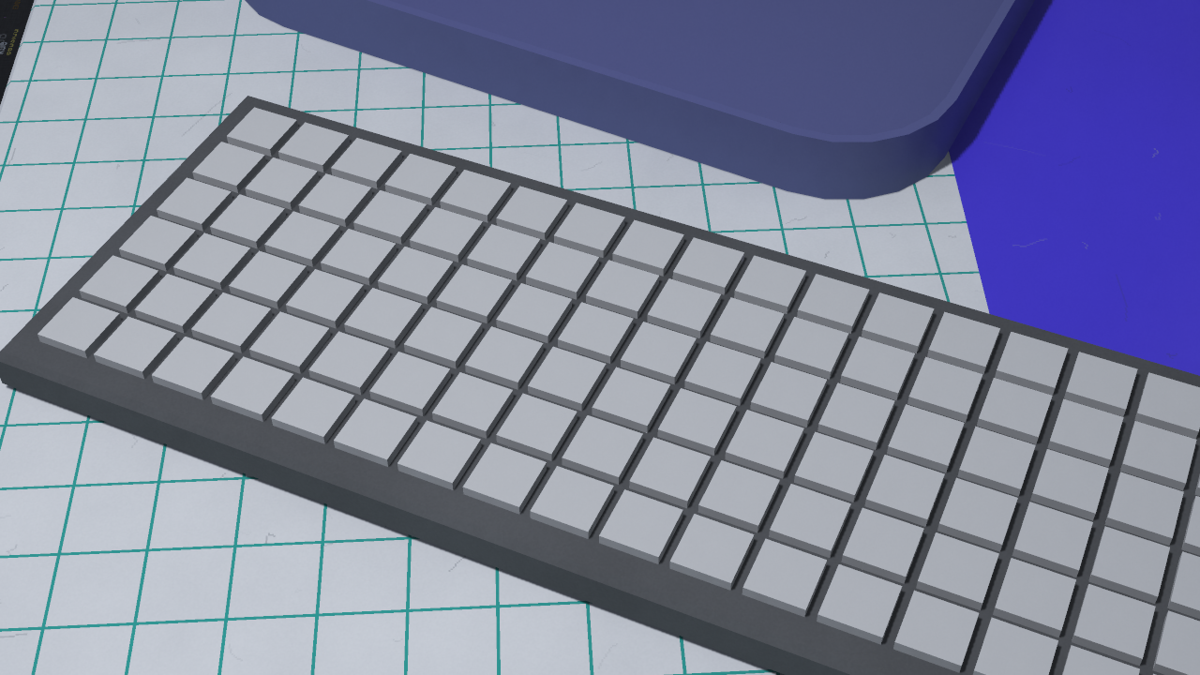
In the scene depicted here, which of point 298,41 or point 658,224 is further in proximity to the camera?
point 298,41

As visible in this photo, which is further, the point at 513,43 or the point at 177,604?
the point at 513,43

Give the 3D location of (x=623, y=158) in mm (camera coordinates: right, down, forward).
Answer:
(8, -58, 527)

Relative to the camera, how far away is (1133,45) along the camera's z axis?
0.569 meters

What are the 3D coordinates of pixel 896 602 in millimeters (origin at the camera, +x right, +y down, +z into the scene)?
(72, 64, 388)

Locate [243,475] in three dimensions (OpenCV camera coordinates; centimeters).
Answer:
(-9.6, 3.7, 43.5)

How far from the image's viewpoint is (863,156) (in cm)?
50.0

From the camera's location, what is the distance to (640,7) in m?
0.580

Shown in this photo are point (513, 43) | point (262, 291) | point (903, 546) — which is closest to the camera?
point (903, 546)

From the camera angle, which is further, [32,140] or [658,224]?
[32,140]

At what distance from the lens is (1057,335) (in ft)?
1.480

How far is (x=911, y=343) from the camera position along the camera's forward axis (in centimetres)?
44.5

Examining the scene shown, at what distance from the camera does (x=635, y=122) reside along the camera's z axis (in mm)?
527

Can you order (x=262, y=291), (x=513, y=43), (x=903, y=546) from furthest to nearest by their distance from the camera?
1. (x=513, y=43)
2. (x=262, y=291)
3. (x=903, y=546)

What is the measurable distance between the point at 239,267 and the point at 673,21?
0.630 feet

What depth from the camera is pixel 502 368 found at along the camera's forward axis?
43.8cm

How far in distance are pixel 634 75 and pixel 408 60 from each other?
0.079 metres

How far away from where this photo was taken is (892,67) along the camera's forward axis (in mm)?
556

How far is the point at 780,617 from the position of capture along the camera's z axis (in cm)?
38.6

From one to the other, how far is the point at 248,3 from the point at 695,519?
0.955 ft

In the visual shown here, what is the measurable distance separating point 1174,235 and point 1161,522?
0.131 metres

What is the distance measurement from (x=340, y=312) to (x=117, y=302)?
0.209 feet

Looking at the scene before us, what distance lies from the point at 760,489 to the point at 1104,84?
0.233m
